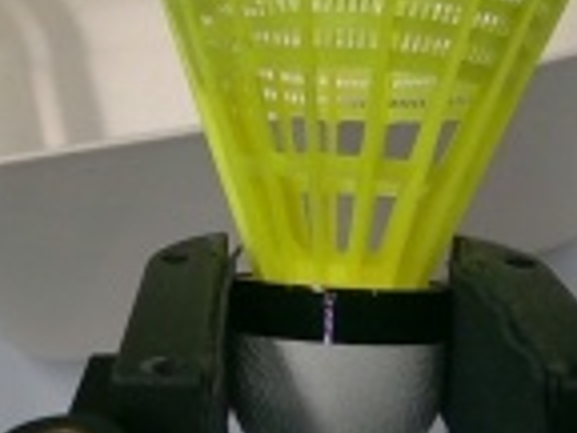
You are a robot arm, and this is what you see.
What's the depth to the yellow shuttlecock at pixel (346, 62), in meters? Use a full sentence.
In camera coordinates, the yellow shuttlecock at pixel (346, 62) has a depth of 0.075 meters.
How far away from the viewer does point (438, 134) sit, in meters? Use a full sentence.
The z-distance from the camera to point (438, 134) is 0.081 meters.
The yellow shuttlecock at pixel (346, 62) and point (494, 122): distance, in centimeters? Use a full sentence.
The Euclidean distance from the yellow shuttlecock at pixel (346, 62) to point (494, 122) measures 1.5 centimeters.
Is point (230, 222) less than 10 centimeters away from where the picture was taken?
no
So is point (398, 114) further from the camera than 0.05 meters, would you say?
yes
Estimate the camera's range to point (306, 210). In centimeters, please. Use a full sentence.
The z-distance from the camera to point (306, 210) is 8.2 centimeters.
